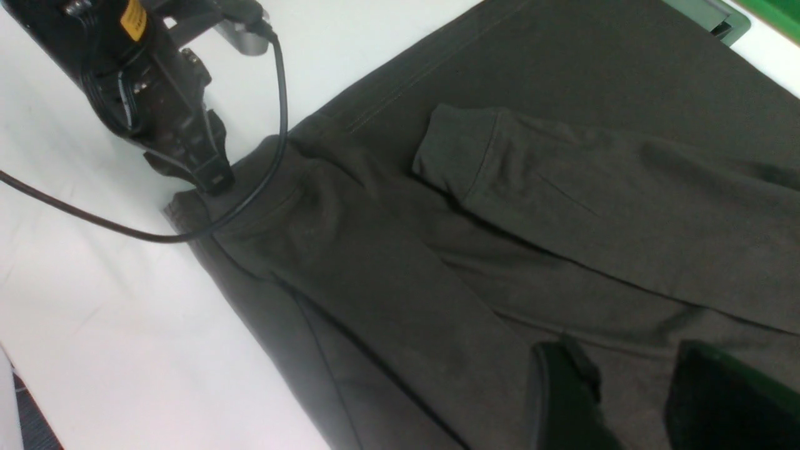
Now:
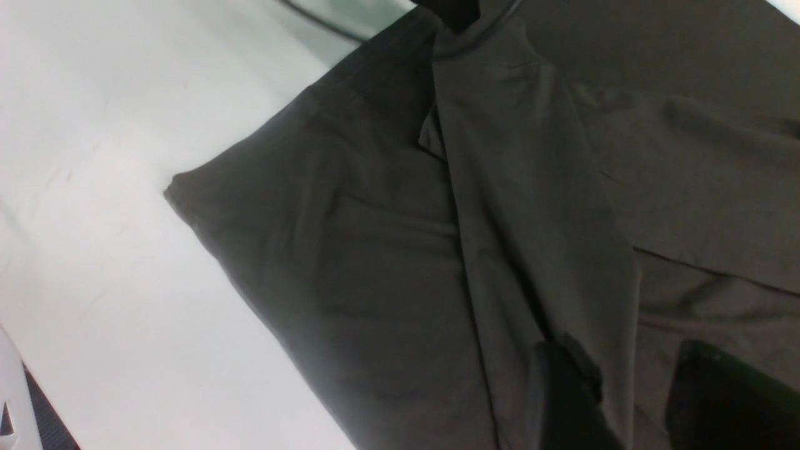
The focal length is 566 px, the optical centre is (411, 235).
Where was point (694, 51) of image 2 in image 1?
[669, 96]
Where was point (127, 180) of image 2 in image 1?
[128, 199]
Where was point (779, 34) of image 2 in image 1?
[749, 83]
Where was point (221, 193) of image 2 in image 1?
[220, 214]
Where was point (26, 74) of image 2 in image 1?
[33, 94]
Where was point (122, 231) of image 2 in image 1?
[121, 247]
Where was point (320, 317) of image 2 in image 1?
[311, 336]
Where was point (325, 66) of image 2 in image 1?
[324, 97]
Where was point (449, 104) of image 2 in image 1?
[440, 137]
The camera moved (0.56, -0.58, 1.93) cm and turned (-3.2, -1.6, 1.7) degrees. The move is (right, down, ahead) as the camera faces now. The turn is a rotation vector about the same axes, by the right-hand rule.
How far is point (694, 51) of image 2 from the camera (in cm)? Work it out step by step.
Match in image 1: (669, 96)
Lens distortion: small
Corrected for the turn = (669, 96) rotated by (3.2, 1.6, -1.7) degrees = (688, 52)
Parallax in x = 688 - 694 = -6 px, too small to triangulate
Depth ≈ 47.2 cm
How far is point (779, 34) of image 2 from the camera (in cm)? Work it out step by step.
Match in image 1: (749, 83)
Lens distortion: small
Corrected for the turn = (749, 83) rotated by (3.2, 1.6, -1.7) degrees = (772, 35)
Parallax in x = 772 - 779 = -7 px, too small to triangulate
Depth ≈ 47.4 cm
